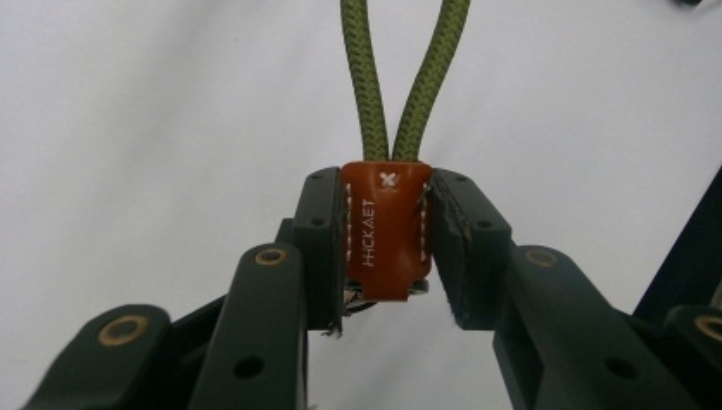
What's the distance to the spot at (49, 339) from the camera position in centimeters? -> 18.7 cm
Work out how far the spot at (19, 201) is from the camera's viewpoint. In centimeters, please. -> 19.2 cm
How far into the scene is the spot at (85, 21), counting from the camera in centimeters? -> 20.2 cm
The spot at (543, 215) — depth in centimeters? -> 21.4 cm
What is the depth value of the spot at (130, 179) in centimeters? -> 19.7 cm
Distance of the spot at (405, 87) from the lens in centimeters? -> 21.4 cm
